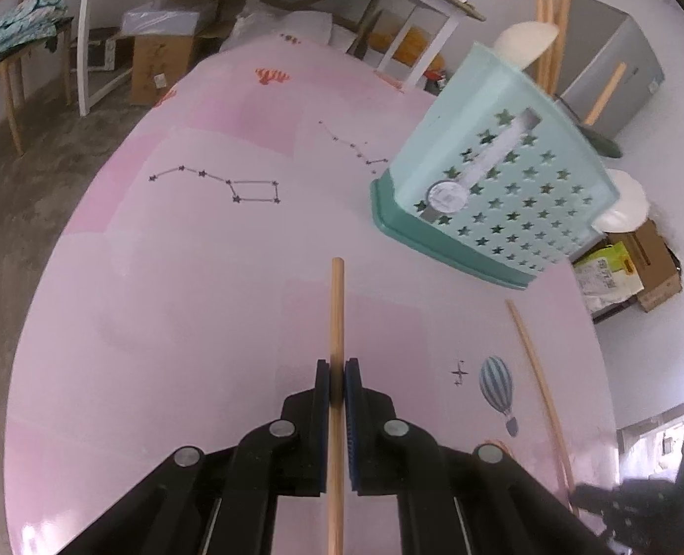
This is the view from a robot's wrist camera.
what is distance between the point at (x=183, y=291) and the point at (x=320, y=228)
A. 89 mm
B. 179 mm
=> A
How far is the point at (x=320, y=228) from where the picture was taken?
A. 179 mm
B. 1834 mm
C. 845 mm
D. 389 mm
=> A
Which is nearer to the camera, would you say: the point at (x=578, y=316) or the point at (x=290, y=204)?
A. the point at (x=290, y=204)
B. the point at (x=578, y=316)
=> A
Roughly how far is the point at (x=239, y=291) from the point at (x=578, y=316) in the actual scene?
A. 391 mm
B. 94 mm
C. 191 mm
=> A
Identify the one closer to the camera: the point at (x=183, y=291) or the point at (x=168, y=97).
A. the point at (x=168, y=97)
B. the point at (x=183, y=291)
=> B
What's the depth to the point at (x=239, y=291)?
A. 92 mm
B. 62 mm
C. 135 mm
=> C
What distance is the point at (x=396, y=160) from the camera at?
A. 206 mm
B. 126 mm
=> A
